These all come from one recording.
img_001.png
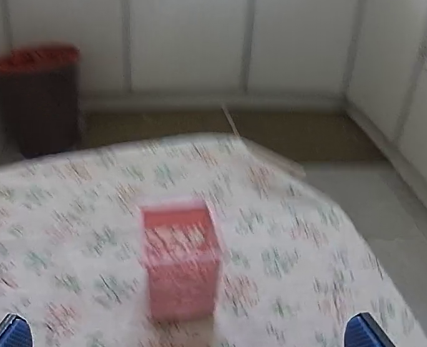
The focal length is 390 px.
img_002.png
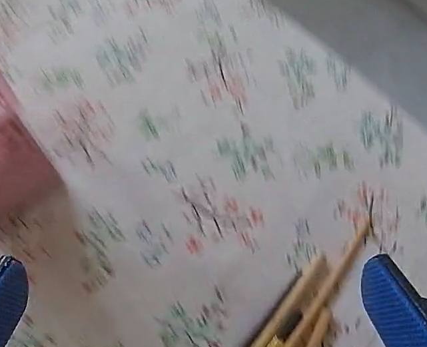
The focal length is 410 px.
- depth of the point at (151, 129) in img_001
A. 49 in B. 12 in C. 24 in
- A
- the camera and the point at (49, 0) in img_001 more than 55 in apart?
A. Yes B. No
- B
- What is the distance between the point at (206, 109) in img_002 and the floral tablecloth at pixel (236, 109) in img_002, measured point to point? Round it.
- 1 in
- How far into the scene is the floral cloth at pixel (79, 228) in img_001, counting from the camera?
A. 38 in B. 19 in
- B
